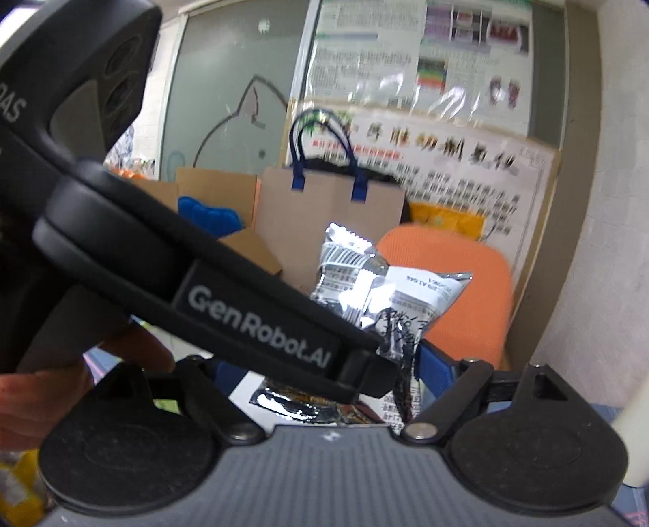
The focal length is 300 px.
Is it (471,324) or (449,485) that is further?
(471,324)

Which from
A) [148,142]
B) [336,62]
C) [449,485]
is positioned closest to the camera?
[449,485]

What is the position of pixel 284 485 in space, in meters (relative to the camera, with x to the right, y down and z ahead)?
(-0.009, 0.036, 0.041)

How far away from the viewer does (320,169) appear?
0.85 meters

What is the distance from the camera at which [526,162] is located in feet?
2.53

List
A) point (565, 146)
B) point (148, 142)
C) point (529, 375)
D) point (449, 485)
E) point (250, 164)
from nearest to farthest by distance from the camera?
point (449, 485)
point (529, 375)
point (565, 146)
point (250, 164)
point (148, 142)

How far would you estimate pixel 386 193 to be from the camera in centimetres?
78.0

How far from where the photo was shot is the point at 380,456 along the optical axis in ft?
0.16

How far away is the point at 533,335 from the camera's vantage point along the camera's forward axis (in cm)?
91.2

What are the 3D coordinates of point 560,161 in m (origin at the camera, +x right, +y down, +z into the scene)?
(0.720, -0.353, 0.719)

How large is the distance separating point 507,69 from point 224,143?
1.19m

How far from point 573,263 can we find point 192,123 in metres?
1.72

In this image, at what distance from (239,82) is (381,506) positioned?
56.87 inches

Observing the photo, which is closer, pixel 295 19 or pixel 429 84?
pixel 429 84

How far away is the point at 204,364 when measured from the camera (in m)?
0.10

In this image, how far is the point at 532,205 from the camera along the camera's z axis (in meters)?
0.81

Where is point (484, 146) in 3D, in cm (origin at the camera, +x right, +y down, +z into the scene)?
(47.2, -39.5, 81.2)

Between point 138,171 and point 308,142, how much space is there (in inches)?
47.46

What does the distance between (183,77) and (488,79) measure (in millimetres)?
1425

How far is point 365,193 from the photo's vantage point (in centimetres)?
78.9

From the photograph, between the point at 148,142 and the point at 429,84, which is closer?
the point at 429,84

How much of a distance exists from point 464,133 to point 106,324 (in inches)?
39.56

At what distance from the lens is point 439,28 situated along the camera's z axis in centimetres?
73.6
